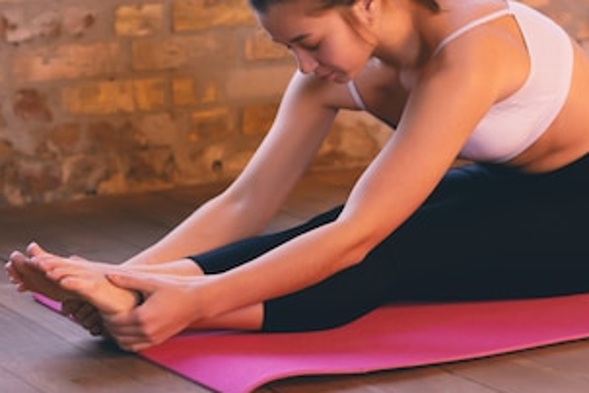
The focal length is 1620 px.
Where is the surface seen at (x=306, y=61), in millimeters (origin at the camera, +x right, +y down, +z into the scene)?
(22, -255, 3055)

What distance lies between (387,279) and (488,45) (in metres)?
0.50

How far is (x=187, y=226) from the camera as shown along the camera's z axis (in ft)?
11.4

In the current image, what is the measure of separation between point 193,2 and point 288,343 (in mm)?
1990

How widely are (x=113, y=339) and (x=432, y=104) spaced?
2.53 ft

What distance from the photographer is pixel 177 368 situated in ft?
9.88

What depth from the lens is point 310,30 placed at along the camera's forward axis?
2.99 metres

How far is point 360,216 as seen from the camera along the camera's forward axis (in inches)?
119

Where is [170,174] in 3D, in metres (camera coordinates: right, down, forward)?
(-0.38, -0.07, 4.96)

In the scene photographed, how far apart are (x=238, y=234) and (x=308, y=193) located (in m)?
1.39

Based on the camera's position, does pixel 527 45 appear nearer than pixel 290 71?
Yes

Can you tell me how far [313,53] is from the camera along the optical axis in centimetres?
303

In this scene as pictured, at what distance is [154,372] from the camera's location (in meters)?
3.03

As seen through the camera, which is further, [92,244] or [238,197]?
[92,244]

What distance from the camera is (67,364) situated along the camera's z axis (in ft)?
10.2

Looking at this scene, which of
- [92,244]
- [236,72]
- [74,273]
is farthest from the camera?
[236,72]

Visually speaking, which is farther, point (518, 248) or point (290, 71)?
point (290, 71)

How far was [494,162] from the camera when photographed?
3429 mm

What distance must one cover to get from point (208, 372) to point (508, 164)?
0.85 meters

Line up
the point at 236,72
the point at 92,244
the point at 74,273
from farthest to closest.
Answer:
the point at 236,72 > the point at 92,244 > the point at 74,273

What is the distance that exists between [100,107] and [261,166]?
143cm

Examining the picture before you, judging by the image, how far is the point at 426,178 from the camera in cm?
302

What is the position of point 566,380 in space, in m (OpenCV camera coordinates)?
(0.49, 0.33, 2.96)
